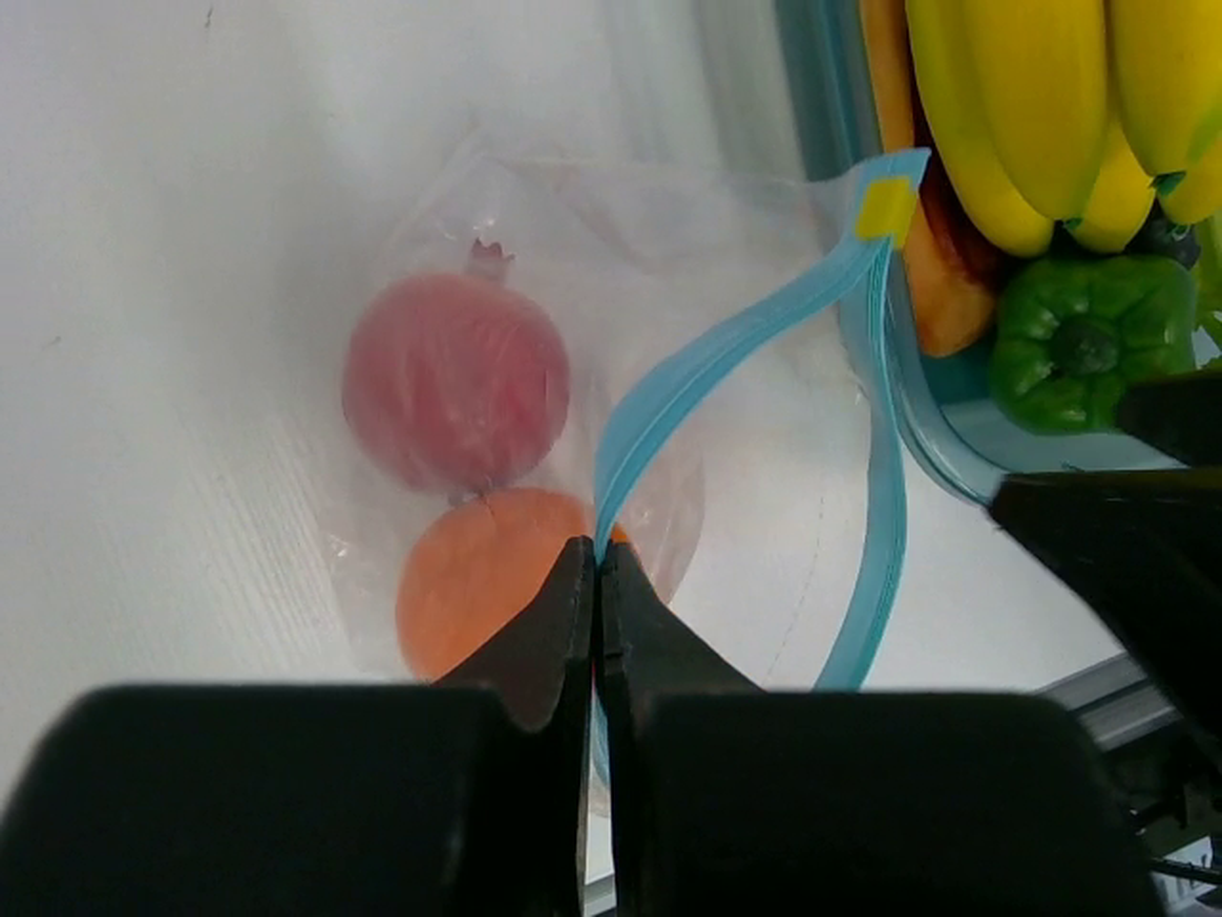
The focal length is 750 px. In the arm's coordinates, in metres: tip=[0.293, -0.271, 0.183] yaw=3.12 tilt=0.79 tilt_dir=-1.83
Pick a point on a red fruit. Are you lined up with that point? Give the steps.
Red fruit: pixel (455, 379)
Where the gripper would land if lowered vertically: (518, 471)
Error right in the picture ≈ -0.025 m
Error up in the picture ≈ 0.036 m
Picture right, in the arm's axes = (cos(yaw), sin(yaw)) = (cos(3.12), sin(3.12)) = (-1.000, 0.022)
Picture up, in the arm's axes = (-sin(yaw), cos(yaw)) = (-0.022, -1.000)
Move = error right × picture right + error up × picture up = -0.025 × (-1.000, 0.022) + 0.036 × (-0.022, -1.000) = (0.024, -0.037) m
Target = tip + move = (0.293, -0.271) + (0.024, -0.037) = (0.317, -0.308) m
Distance to move = √(0.024² + (-0.037)²) = 0.044 m
Lined up (within 0.02 m)? 0.044 ≥ 0.02, so no
